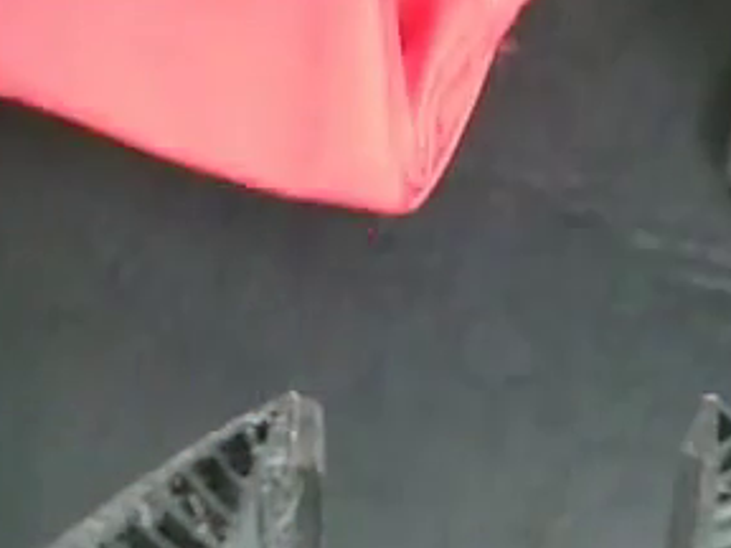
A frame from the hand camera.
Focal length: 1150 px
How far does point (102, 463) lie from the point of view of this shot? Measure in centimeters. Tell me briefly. In camera coordinates, point (102, 463) has a depth of 28.4 centimetres.
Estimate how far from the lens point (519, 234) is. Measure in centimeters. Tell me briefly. Point (519, 234) has a depth from the camera of 28.7 centimetres.
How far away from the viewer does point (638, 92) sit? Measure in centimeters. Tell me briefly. The camera sees point (638, 92) at a depth of 28.6 centimetres.
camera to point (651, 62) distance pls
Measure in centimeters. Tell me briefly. Point (651, 62) sits 28.6 centimetres from the camera.
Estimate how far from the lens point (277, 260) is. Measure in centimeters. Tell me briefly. From the viewpoint of this photo, point (277, 260) is 28.3 centimetres away.
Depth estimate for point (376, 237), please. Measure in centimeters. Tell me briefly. Relative to the camera, point (376, 237) sits at a depth of 28.5 centimetres.
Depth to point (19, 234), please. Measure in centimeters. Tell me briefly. The distance between the lens and point (19, 234) is 27.8 centimetres.
